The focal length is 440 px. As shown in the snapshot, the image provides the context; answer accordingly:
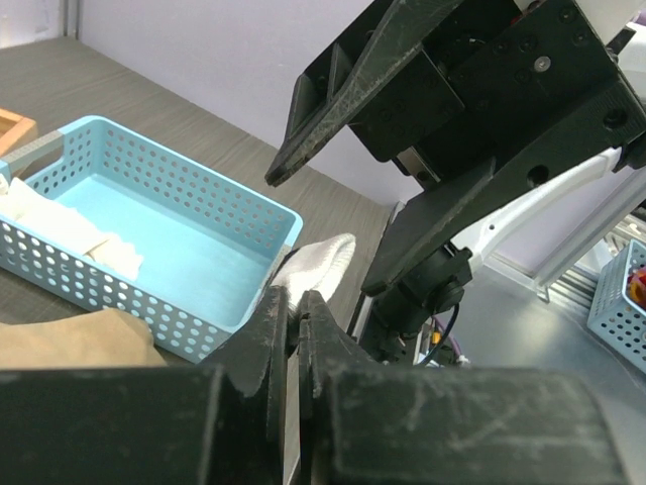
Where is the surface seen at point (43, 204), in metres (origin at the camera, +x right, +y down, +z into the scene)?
(-0.298, -0.040, 0.445)

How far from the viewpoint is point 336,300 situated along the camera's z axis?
578 millimetres

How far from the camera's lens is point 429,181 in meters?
0.21

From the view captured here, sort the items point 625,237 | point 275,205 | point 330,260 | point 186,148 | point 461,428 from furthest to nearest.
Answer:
point 625,237 → point 186,148 → point 275,205 → point 330,260 → point 461,428

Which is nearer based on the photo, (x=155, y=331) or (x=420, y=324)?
(x=155, y=331)

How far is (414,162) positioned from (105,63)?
0.79 metres

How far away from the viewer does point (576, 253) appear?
0.76 m

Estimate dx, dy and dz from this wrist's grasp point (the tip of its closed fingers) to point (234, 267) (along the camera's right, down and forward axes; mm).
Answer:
(-100, 12, 394)

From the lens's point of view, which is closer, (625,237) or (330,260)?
(330,260)

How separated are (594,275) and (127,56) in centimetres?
103.5

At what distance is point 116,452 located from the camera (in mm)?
29

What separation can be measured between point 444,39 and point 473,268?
1.141 feet

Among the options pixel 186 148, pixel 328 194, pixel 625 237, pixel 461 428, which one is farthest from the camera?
pixel 625 237

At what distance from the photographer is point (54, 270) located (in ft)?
1.28

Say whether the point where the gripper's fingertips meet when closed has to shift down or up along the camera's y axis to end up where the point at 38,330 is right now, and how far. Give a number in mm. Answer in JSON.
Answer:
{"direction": "down", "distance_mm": 50}

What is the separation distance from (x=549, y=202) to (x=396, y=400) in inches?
20.15

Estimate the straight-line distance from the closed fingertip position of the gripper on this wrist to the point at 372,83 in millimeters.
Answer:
80

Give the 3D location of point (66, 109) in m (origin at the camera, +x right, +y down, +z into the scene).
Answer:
(-0.393, -0.203, 0.642)

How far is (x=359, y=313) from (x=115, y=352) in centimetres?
30.9

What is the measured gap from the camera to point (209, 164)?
68.7 cm

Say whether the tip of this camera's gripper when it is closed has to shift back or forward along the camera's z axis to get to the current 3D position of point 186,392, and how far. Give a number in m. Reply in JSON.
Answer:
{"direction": "back", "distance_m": 0.116}

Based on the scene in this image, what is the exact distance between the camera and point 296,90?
19.7 cm

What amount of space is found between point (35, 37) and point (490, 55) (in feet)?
2.96

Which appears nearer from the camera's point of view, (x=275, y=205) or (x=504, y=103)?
(x=504, y=103)

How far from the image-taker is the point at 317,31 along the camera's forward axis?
70.9cm

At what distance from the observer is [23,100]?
617mm

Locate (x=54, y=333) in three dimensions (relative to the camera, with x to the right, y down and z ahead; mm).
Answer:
(-216, 73, 335)
